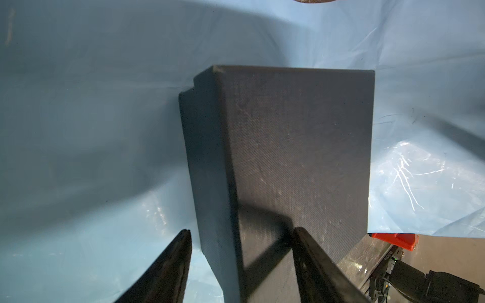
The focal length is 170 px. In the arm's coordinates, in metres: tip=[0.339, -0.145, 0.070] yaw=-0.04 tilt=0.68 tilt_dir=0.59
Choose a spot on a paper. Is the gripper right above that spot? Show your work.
Paper: at (91, 118)
Where the gripper would land: (242, 241)
Gap right in the picture ≈ -0.068 m
Gap up in the picture ≈ 0.065 m
Picture right, in the arm's axes = (cos(yaw), sin(yaw)) = (cos(-0.04), sin(-0.04)) = (0.999, -0.040)
Picture up, in the arm's axes = (-sin(yaw), cos(yaw)) = (0.040, 0.999)
Move = gap right × picture right + gap up × picture up = -0.068 × (0.999, -0.040) + 0.065 × (0.040, 0.999) = (-0.065, 0.068) m
New position = tip + move = (0.339, -0.145) + (-0.065, 0.068) = (0.274, -0.077) m
Distance to move = √((-0.065)² + 0.068²) = 0.094 m
Lined up (within 0.02 m)? 0.094 ≥ 0.02, so no
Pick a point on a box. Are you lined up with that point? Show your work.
Box: at (288, 144)
Where the gripper would land: (242, 241)
Gap right in the picture ≈ 0.018 m
Gap up in the picture ≈ 0.052 m
Picture right, in the arm's axes = (cos(yaw), sin(yaw)) = (cos(-0.04), sin(-0.04)) = (0.999, -0.040)
Picture up, in the arm's axes = (-sin(yaw), cos(yaw)) = (0.040, 0.999)
Move = gap right × picture right + gap up × picture up = 0.018 × (0.999, -0.040) + 0.052 × (0.040, 0.999) = (0.020, 0.051) m
New position = tip + move = (0.339, -0.145) + (0.020, 0.051) = (0.359, -0.094) m
Distance to move = √(0.020² + 0.051²) = 0.055 m
Lined up (within 0.02 m)? 0.055 ≥ 0.02, so no
